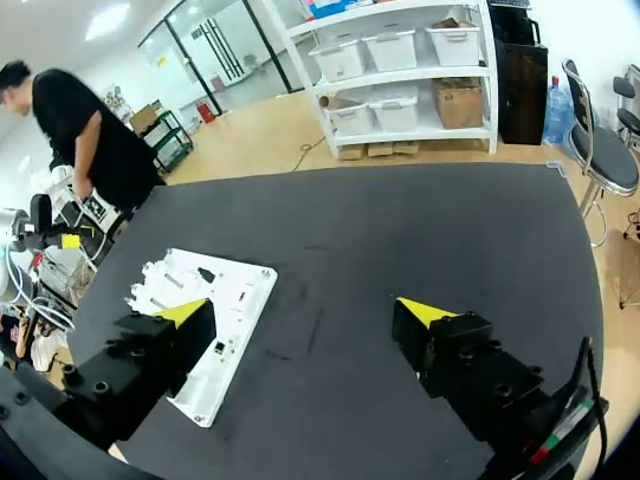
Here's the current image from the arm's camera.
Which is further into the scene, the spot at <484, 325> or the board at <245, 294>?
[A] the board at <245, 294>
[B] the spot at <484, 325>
A
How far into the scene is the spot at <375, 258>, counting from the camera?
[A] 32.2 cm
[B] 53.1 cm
A
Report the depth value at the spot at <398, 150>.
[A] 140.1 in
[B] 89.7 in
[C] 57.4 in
C
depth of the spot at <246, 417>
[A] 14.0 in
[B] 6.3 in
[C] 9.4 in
C
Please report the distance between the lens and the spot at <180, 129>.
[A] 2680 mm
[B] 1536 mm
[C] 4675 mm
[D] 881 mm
A
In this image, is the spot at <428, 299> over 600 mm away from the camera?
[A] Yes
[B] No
B
